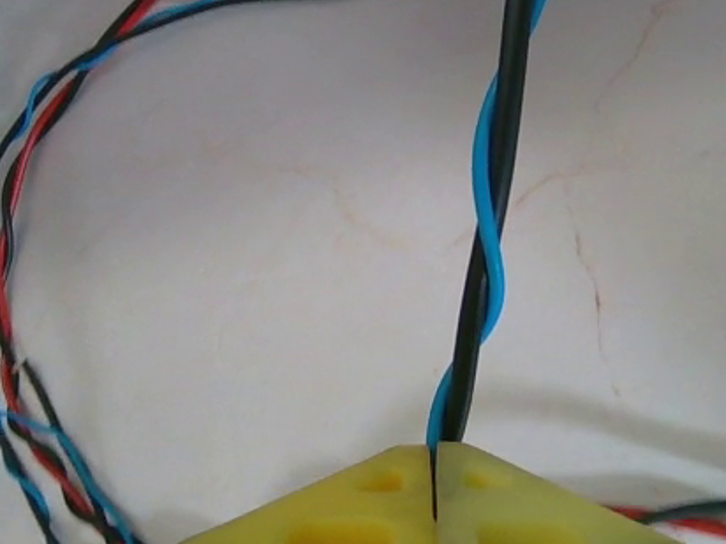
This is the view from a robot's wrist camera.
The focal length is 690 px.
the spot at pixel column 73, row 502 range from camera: 28.5 cm
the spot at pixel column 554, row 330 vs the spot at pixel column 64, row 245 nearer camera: the spot at pixel column 554, row 330
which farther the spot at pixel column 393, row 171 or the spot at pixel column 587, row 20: the spot at pixel column 393, row 171
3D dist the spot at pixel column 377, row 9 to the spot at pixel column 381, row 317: 9.5 cm
